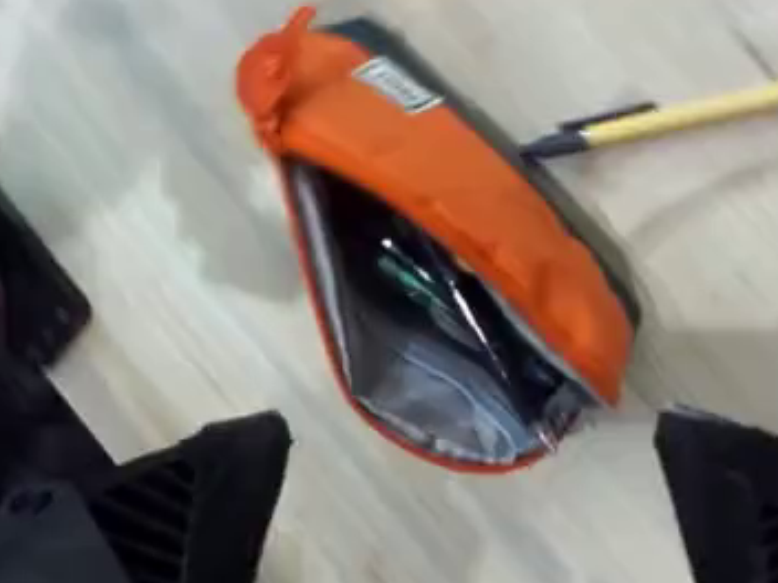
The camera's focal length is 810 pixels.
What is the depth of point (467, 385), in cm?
37.8
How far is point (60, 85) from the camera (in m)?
0.480
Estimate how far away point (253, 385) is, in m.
0.485
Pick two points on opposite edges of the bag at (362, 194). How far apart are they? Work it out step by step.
Actual size ≈ 21.4 cm
Edges: (239, 62), (573, 421)
Size in the image = sqrt((573 - 239)^2 + (421 - 62)^2) = 490 px
